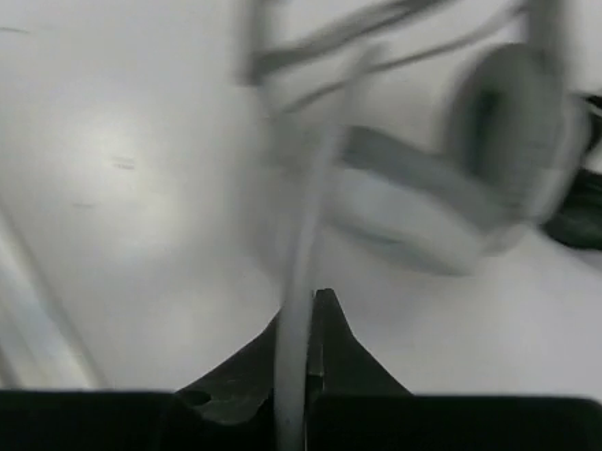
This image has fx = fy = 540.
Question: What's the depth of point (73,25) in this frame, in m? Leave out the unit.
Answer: 0.403

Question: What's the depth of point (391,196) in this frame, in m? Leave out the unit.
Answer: 0.239

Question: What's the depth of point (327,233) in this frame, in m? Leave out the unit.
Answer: 0.399

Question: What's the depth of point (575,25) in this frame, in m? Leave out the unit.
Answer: 0.511

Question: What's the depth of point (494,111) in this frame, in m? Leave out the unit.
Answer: 0.304

